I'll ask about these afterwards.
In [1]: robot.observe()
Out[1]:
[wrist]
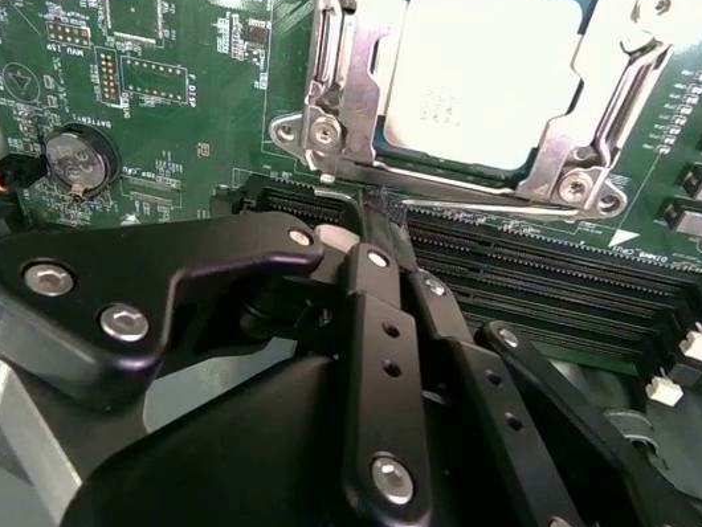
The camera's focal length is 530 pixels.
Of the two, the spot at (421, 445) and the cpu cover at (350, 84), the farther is the cpu cover at (350, 84).
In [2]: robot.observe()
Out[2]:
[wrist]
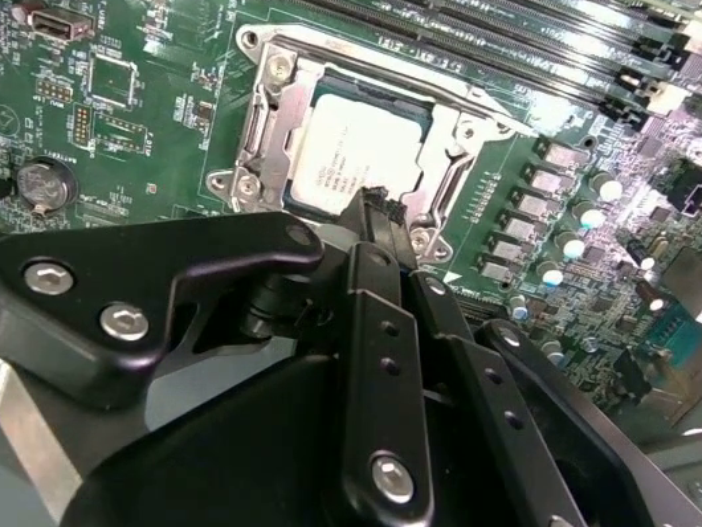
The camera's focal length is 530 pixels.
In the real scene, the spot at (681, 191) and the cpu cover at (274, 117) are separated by 151 mm, point to point.
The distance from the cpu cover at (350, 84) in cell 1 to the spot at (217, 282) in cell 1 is 67 mm.
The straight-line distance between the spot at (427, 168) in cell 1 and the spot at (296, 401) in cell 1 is 90 mm.
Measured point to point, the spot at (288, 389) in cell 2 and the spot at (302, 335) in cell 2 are 35 mm apart.
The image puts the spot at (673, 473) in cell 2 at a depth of 196 mm.
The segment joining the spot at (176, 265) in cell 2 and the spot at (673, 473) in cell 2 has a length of 198 mm.
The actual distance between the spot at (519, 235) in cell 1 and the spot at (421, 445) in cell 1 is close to 101 mm.
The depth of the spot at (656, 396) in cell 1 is 164 mm.
